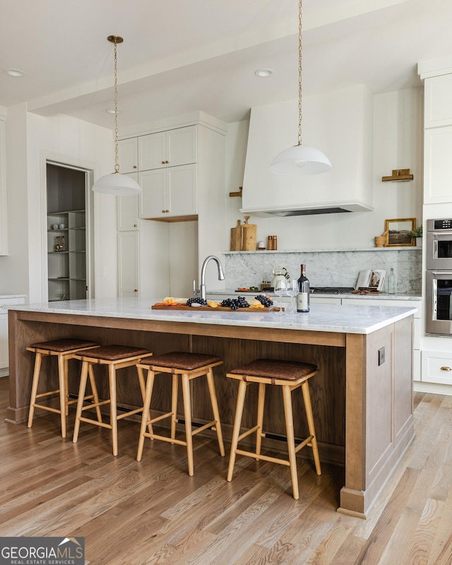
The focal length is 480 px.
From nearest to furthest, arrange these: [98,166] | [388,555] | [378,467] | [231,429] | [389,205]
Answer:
[388,555] < [378,467] < [231,429] < [389,205] < [98,166]

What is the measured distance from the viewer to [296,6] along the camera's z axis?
3.24 m

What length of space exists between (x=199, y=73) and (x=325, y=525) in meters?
3.62

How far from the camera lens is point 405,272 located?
15.7 feet

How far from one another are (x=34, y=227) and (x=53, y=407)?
2174 mm

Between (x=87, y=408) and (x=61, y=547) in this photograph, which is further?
(x=87, y=408)

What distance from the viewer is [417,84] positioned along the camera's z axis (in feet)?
15.1

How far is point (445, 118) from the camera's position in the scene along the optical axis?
13.6 feet

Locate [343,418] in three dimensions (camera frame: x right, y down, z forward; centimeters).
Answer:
(65, 75, 266)

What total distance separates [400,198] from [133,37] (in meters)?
2.93

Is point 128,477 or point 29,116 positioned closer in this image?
point 128,477

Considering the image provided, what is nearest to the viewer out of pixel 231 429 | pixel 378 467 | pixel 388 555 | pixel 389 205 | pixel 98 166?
pixel 388 555

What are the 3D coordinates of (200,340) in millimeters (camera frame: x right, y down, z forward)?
(-164, 377, 3154)

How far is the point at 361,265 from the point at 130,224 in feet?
9.31

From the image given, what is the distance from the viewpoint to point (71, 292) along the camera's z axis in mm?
6648

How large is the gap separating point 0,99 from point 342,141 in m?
3.51

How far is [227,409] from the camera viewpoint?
305cm

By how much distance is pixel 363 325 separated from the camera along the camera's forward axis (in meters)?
2.14

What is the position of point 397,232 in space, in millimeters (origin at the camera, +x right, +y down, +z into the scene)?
(1733, -509, 4848)

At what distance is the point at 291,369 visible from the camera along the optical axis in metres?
2.46

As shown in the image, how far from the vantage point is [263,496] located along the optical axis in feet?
7.63

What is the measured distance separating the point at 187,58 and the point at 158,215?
2.11 metres

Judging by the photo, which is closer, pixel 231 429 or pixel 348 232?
pixel 231 429
